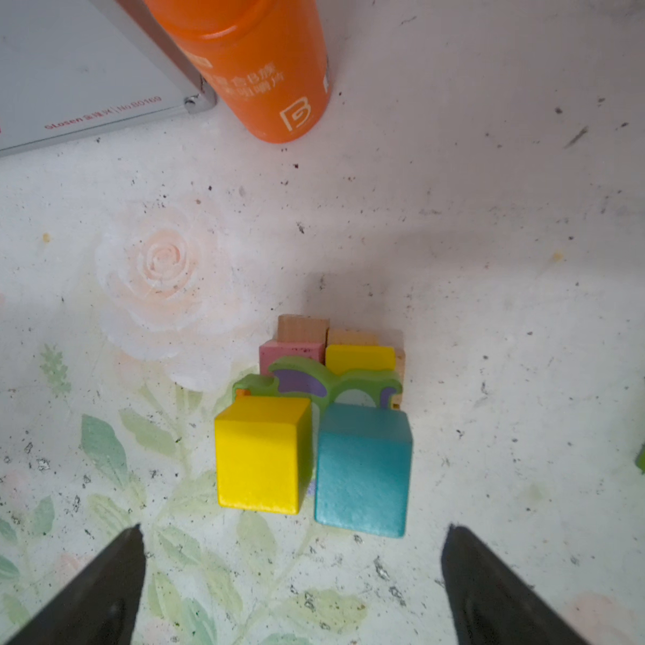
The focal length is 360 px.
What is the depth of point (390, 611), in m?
0.217
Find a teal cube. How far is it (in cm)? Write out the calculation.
Position in the image: (363, 473)
Edges: (317, 466), (409, 474)
Size in pixels = sqrt((409 - 317)**2 + (474 - 466)**2) = 92 px
Actual size ~ 2.9 cm
Depth = focal length * actual size / size in pixels = 360 * 2.9 / 92 = 11.3 cm
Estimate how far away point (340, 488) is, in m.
0.117
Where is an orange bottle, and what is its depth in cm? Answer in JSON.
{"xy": [252, 43], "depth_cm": 11.7}
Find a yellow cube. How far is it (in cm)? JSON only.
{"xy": [263, 428], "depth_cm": 12.0}
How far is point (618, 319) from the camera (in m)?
0.171
